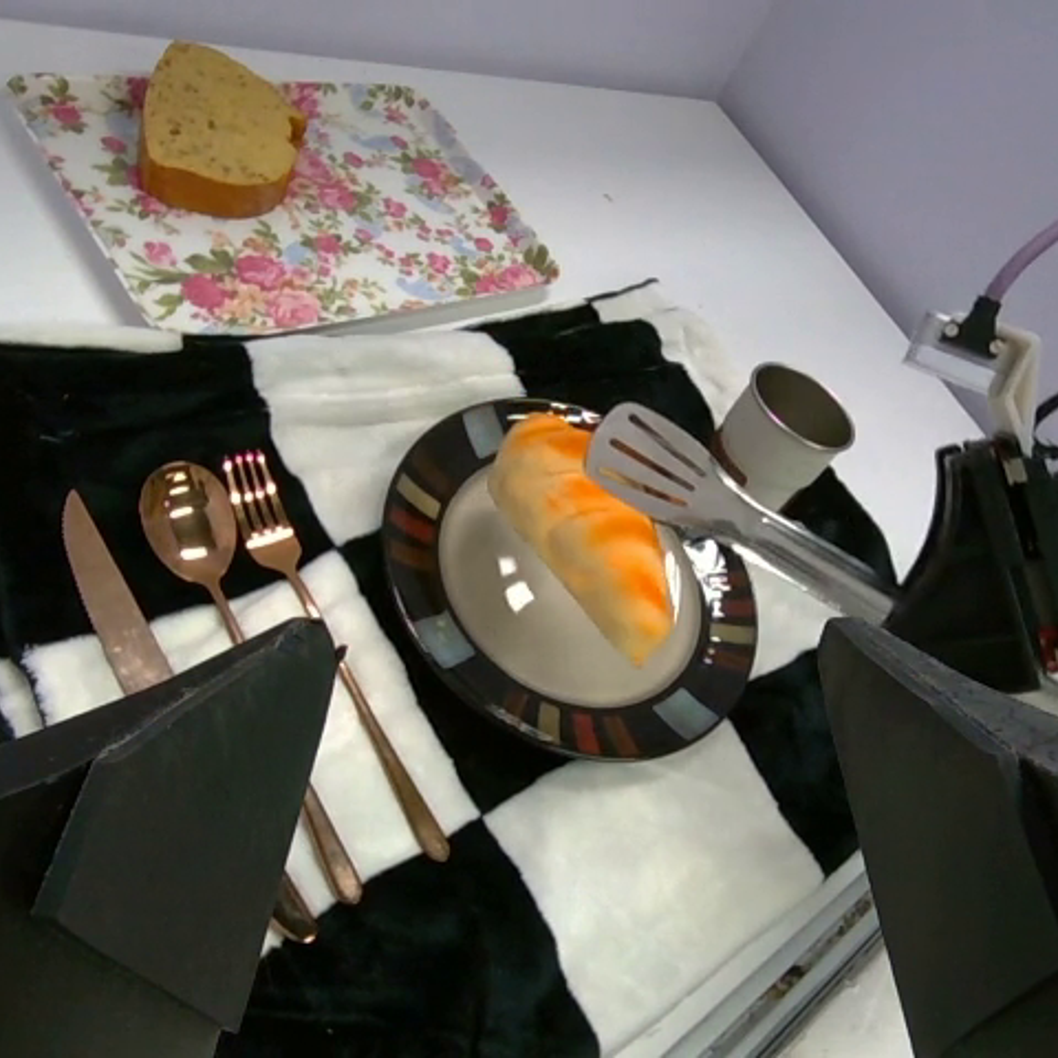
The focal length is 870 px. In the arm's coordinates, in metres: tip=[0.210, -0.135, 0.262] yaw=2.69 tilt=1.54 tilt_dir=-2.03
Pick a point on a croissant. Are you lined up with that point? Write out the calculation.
Croissant: at (602, 549)
Spot straight below the gripper: (297, 935)
Error right in the picture: about 0.081 m
Error up in the picture: about 0.146 m
Picture right, in the arm's axes = (cos(yaw), sin(yaw)) = (cos(2.69), sin(2.69)) = (-0.900, 0.436)
Picture up, in the arm's axes = (-sin(yaw), cos(yaw)) = (-0.436, -0.900)
Move = error right * picture right + error up * picture up = 0.081 * (-0.900, 0.436) + 0.146 * (-0.436, -0.900) = (-0.137, -0.096) m
Goal = tip + move = (0.210, -0.135) + (-0.137, -0.096) = (0.073, -0.231) m
Length of the move = sqrt((-0.137)^2 + (-0.096)^2) = 0.167 m
Lined up (within 0.02 m)? 0.167 >= 0.02, so no
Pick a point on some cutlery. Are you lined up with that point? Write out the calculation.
Cutlery: at (263, 523)
Spot straight below the gripper: (297, 935)
Error right in the picture: about -0.055 m
Error up in the picture: about 0.179 m
Picture right, in the arm's axes = (cos(yaw), sin(yaw)) = (cos(2.69), sin(2.69)) = (-0.900, 0.436)
Picture up, in the arm's axes = (-sin(yaw), cos(yaw)) = (-0.436, -0.900)
Move = error right * picture right + error up * picture up = -0.055 * (-0.900, 0.436) + 0.179 * (-0.436, -0.900) = (-0.029, -0.185) m
Goal = tip + move = (0.210, -0.135) + (-0.029, -0.185) = (0.181, -0.320) m
Length of the move = sqrt((-0.029)^2 + (-0.185)^2) = 0.187 m
Lined up (within 0.02 m)? 0.187 >= 0.02, so no
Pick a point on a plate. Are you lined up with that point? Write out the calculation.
Plate: at (494, 622)
Spot straight below the gripper: (297, 935)
Error right in the picture: about 0.066 m
Error up in the picture: about 0.155 m
Picture right, in the arm's axes = (cos(yaw), sin(yaw)) = (cos(2.69), sin(2.69)) = (-0.900, 0.436)
Picture up, in the arm's axes = (-sin(yaw), cos(yaw)) = (-0.436, -0.900)
Move = error right * picture right + error up * picture up = 0.066 * (-0.900, 0.436) + 0.155 * (-0.436, -0.900) = (-0.127, -0.111) m
Goal = tip + move = (0.210, -0.135) + (-0.127, -0.111) = (0.083, -0.246) m
Length of the move = sqrt((-0.127)^2 + (-0.111)^2) = 0.169 m
Lined up (within 0.02 m)? 0.169 >= 0.02, so no
